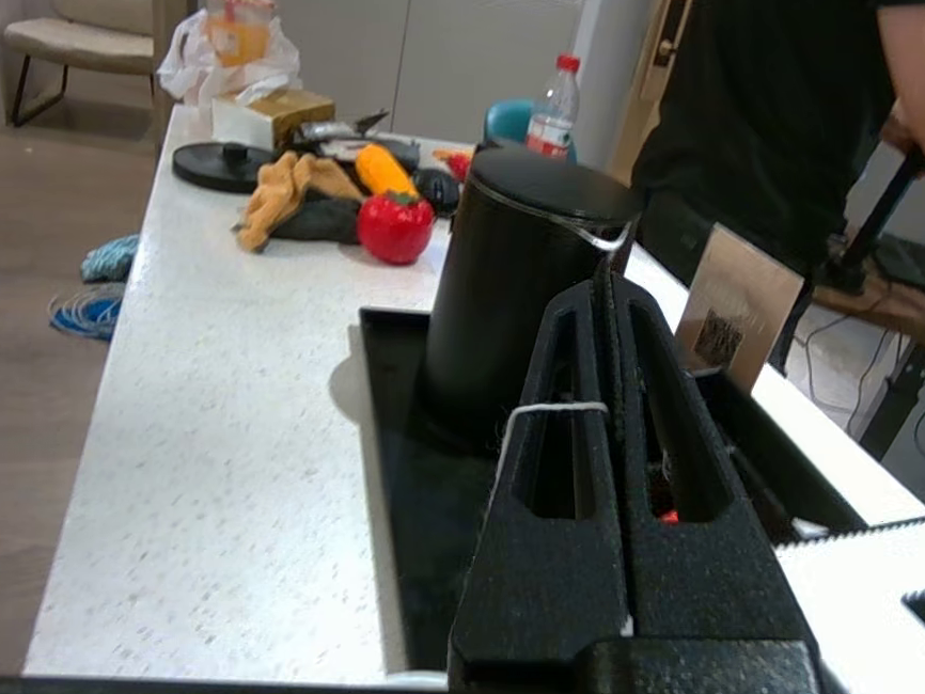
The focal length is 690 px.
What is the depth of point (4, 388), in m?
1.58
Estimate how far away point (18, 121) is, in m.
3.01
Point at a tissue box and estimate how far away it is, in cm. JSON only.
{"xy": [259, 124], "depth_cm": 86.1}
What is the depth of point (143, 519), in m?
0.36
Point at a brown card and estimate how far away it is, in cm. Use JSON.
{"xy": [742, 292], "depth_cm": 51.1}
